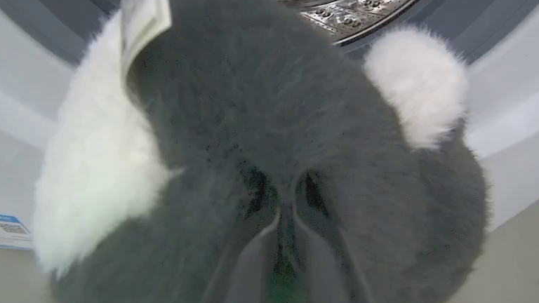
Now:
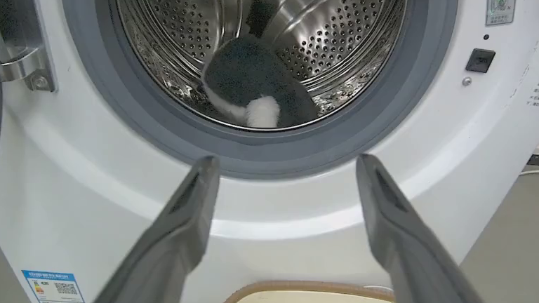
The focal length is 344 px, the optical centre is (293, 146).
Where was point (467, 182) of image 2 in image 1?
[532, 157]
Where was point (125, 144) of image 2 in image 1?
[41, 68]
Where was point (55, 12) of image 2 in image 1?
out of view
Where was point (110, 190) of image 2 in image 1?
[33, 130]
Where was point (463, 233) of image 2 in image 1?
[501, 210]
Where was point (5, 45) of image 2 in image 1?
out of view
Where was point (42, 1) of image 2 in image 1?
out of view
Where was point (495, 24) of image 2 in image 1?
out of view
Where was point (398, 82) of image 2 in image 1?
[478, 2]
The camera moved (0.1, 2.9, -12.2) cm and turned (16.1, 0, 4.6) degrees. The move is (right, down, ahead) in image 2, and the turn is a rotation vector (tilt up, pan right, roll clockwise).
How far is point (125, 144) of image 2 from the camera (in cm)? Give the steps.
Same point in image 1: (41, 68)
Lens distortion: small
With the camera's turn undone = (41, 68) rotated by (-16.1, 0, -4.6) degrees = (43, 186)
Parallax in x = 43 − 125 = -82 px
Pixels from centre = 43 − 293 = -250 px
Depth = (focal length × move right − pixels from centre × move ahead) / parallax = (344 × 0.1 − (-250) × (-12.2)) / (-82) = (34.4 − 3050) / (-82) = -3015.6 / (-82) = 36.8 cm
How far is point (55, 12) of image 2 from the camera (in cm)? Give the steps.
Same point in image 1: out of view, so can't triangulate
Depth by eye ≈ 28.4 cm
